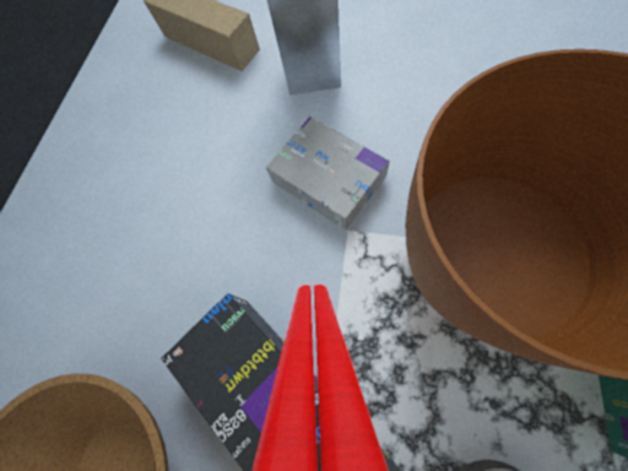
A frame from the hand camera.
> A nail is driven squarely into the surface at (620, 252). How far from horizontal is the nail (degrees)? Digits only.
11
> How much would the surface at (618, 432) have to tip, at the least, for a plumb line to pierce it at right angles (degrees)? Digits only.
90
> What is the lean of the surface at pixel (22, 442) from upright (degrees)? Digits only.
32
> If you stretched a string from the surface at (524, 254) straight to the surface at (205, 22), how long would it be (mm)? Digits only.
323
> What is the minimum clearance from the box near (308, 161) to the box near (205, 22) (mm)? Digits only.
104
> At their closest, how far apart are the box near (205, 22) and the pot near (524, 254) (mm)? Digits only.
207
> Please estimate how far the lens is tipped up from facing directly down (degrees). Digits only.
20
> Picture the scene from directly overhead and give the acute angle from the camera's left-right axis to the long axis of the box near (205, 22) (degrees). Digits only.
33
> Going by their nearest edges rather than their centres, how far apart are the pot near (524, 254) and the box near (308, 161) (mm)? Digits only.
31
